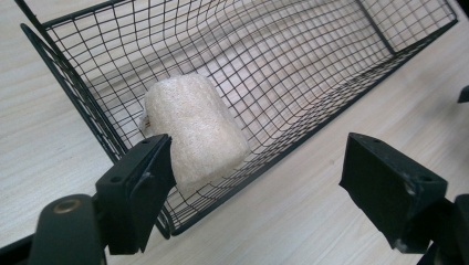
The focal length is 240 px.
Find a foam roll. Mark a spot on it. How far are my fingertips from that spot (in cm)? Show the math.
Where the fingertips would meet: at (255, 148), depth: about 11.4 cm
Foam roll: at (194, 129), depth: about 16.2 cm
Forward = object depth - fingertip depth = 16.2 - 11.4 = 4.8 cm
Right of the fingertips: about -3.7 cm
Down from the fingertips: about -0.9 cm
Total distance = sqrt(forward^2 + right^2 + down^2) = sqrt(4.8^2 + (-3.7)^2 + (-0.9)^2) = 6.1 cm
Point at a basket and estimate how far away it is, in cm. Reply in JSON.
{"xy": [309, 118], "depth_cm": 25.8}
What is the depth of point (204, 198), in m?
0.22
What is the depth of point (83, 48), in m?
0.21
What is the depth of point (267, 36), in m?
0.28
